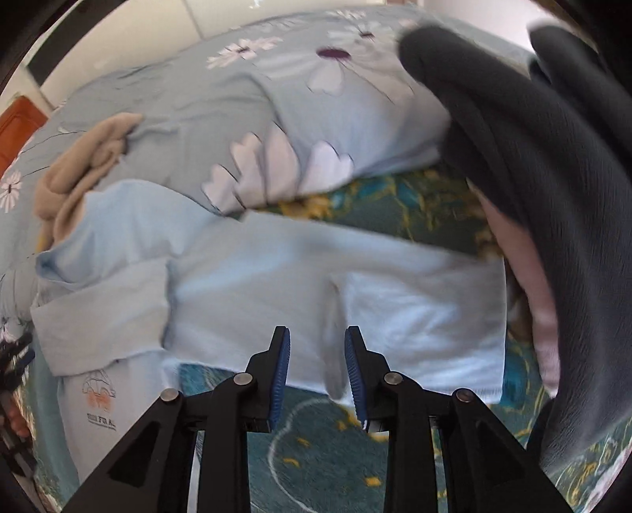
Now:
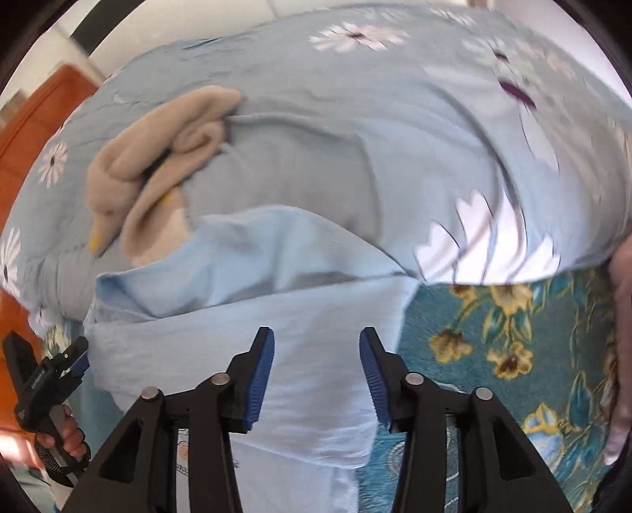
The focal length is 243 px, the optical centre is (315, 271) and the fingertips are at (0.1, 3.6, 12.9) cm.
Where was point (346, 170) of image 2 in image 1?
[169, 150]
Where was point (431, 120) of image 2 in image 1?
[231, 99]
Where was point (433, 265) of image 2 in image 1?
[218, 194]
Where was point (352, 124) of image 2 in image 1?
[181, 121]
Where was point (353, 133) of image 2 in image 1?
[177, 125]
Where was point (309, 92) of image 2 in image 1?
[174, 106]
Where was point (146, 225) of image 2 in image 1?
[70, 220]
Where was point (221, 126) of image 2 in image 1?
[121, 143]
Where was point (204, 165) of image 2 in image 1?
[106, 172]
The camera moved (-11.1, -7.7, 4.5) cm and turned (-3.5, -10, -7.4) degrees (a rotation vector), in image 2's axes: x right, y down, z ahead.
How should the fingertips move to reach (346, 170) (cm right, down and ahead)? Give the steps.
Match in image 1: (169, 150)
Lens distortion: too large to triangulate
Estimated depth ≈ 14.6 cm
Right of the camera ≈ 2.0 cm
Down from the camera ≈ -6.6 cm
Offset = (right, down, depth) − fingertips = (2.0, -6.6, 14.6) − (0.1, 3.6, 12.9) = (1.9, -10.2, 1.7) cm
If I closed now, would that point be between the fingertips? no
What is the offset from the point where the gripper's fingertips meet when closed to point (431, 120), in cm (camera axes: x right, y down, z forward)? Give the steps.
Match in image 1: (231, 99)
Lens distortion: too large to triangulate
Estimated depth ≈ 13.4 cm
Right of the camera ≈ 8.3 cm
Down from the camera ≈ -10.8 cm
Offset = (right, down, depth) − fingertips = (8.3, -10.8, 13.4) − (0.1, 3.6, 12.9) = (8.2, -14.4, 0.5) cm
If I closed now, would that point be between the fingertips? no
